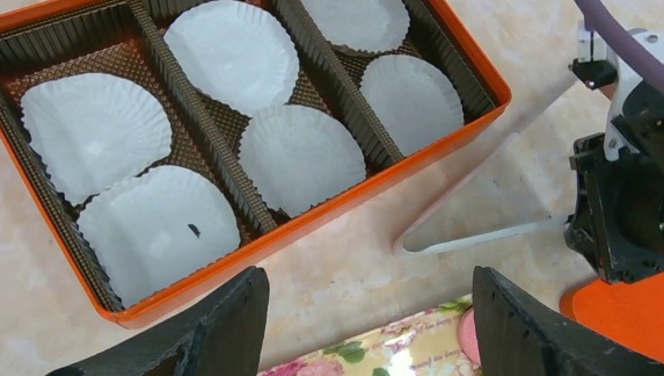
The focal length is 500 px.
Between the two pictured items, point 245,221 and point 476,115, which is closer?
point 245,221

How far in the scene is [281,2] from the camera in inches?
15.81

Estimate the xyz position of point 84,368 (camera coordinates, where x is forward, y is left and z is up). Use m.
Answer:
(0.079, 0.038, -0.028)

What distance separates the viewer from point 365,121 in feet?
1.216

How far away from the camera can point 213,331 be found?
0.097 metres

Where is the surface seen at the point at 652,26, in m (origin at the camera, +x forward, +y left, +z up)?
(0.531, -0.353, 0.178)

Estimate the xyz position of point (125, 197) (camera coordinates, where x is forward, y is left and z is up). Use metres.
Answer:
(0.351, 0.140, -0.007)

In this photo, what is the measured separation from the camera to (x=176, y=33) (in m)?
0.400

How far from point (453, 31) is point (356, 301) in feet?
0.744

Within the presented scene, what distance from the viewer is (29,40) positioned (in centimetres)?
34.4

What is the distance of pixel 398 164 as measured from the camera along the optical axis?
339 millimetres

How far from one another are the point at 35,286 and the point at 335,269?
19.3 centimetres

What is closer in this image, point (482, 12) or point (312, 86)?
point (312, 86)

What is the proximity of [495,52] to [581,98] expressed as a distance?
3.78 inches

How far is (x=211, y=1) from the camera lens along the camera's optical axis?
40.3cm

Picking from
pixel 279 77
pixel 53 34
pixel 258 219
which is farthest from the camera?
pixel 279 77

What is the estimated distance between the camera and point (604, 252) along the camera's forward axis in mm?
314

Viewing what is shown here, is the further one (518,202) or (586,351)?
(518,202)

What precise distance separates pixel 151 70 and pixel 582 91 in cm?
38.9

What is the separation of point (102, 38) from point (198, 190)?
0.131 m

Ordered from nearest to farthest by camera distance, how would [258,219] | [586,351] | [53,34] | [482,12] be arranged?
[586,351] → [258,219] → [53,34] → [482,12]

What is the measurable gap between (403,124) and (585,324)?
219 mm

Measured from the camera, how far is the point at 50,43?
35.6 centimetres
